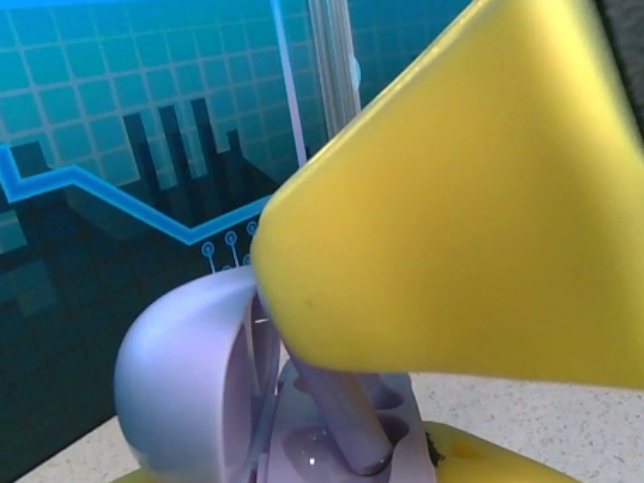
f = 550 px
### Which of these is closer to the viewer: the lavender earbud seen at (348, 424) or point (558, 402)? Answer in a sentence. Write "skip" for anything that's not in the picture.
Weighing the lavender earbud seen at (348, 424) against point (558, 402) for camera distance, the nearer is the lavender earbud seen at (348, 424).

